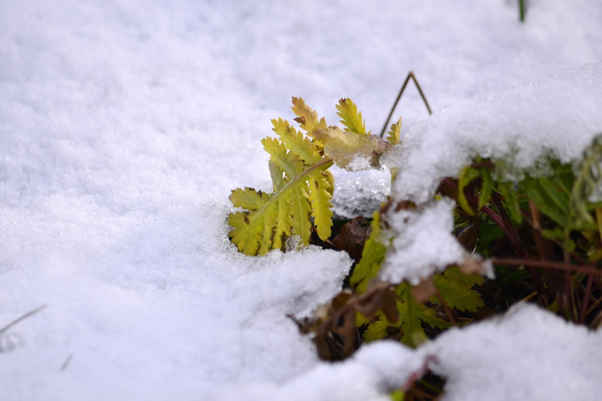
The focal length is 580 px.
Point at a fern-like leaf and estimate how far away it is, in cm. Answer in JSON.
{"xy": [281, 208], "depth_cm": 26.8}
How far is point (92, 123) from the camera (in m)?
0.374
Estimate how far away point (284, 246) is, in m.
0.272
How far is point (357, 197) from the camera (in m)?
0.336
